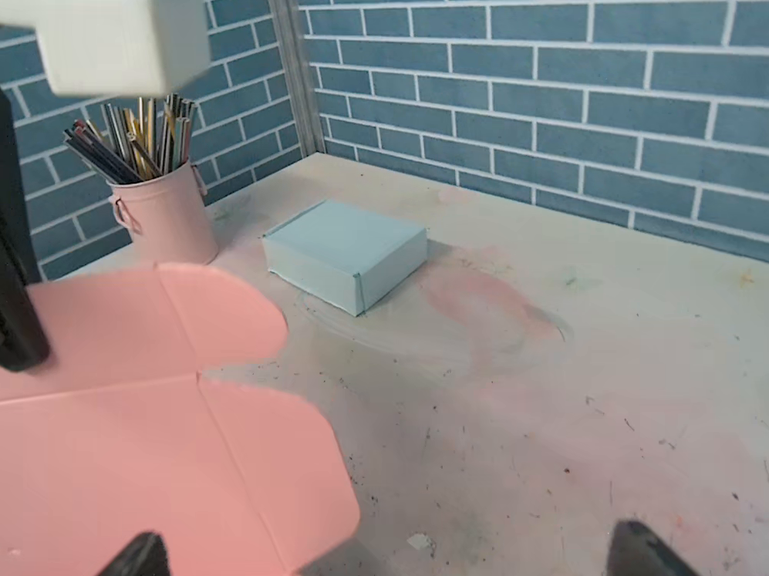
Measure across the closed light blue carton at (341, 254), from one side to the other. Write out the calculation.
Real size: about 11.3 cm
Edges: (319, 299), (364, 209)
Apparent size = sqrt((364 - 319)^2 + (299 - 209)^2) = 101 px
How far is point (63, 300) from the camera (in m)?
0.164
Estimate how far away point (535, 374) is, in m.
0.417
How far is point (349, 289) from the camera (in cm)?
50.2
